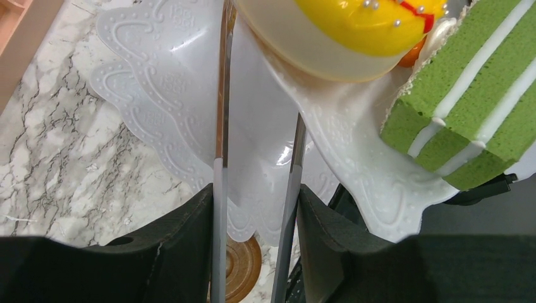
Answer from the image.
In an image editor, if I drag the green layered cake slice @ column 461, row 107 horizontally until it overlaps the gripper, which direction, right or left, do I drag? Return JSON.
Answer: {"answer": "left"}
From the camera's view, if the gripper moved a little leftward, would the space between it and the green layered cake slice @ column 461, row 107 get larger or smaller? Return JSON.
Answer: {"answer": "larger"}
If you rotated this photo by 180 degrees, would the yellow-glazed cake @ column 354, row 32 be the higher of the two, compared with the green layered cake slice @ column 461, row 107? Return JSON.
Answer: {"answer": "no"}
Scanning this photo from bottom to top, which do you reach first, the green layered cake slice @ column 461, row 107 or the yellow-glazed cake @ column 354, row 32? Return JSON.
Answer: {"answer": "the green layered cake slice"}
